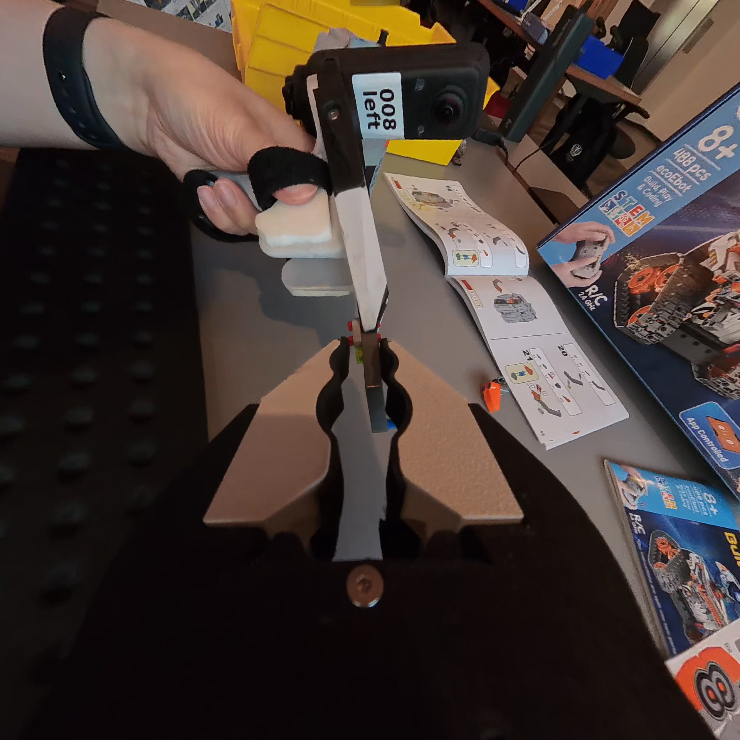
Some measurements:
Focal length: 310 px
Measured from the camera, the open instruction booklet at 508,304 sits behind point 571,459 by 0.07m.
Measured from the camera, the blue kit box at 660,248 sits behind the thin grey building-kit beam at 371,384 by 0.15m.
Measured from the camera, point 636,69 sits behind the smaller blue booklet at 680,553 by 1.94m.
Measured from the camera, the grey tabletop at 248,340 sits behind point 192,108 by 0.06m.
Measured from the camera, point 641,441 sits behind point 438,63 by 0.11m.
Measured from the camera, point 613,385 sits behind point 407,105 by 0.12m.
